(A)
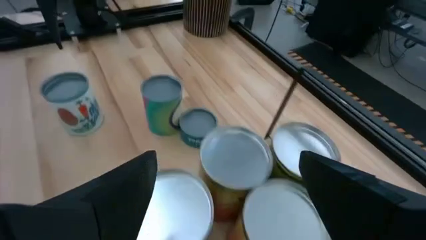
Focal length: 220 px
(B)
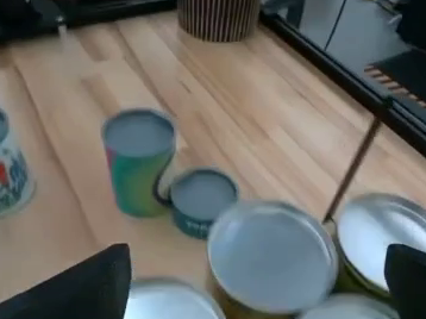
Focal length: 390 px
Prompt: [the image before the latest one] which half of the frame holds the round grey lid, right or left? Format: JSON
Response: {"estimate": "right"}

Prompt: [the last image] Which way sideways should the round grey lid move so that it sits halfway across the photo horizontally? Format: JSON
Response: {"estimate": "left"}

